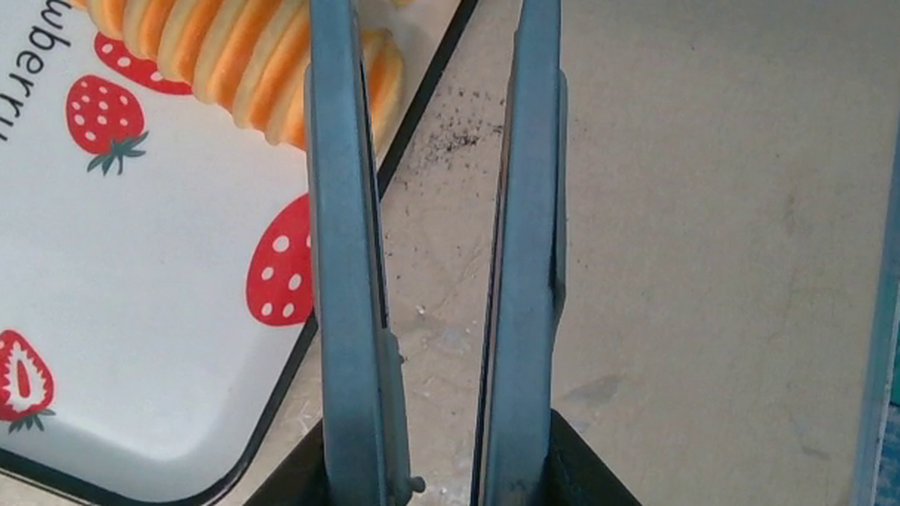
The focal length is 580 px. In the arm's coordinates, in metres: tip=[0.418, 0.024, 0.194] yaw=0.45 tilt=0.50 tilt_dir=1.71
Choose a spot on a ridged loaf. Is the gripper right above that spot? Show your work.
Ridged loaf: at (209, 30)
Where the gripper would land: (439, 438)
Offset right in the image ≈ -0.066 m
Offset up in the image ≈ 0.114 m
Image right, in the arm's axes = (cos(yaw), sin(yaw)) = (cos(0.45), sin(0.45)) = (0.900, 0.435)
Image up, in the arm's axes = (-sin(yaw), cos(yaw)) = (-0.435, 0.900)
Move = offset right * image right + offset up * image up = -0.066 * (0.900, 0.435) + 0.114 * (-0.435, 0.900) = (-0.109, 0.074) m
New position = tip + move = (0.418, 0.024) + (-0.109, 0.074) = (0.309, 0.098) m
Distance to move = sqrt((-0.109)^2 + 0.074^2) = 0.132 m
Lined up (within 0.02 m)? 0.132 >= 0.02, so no
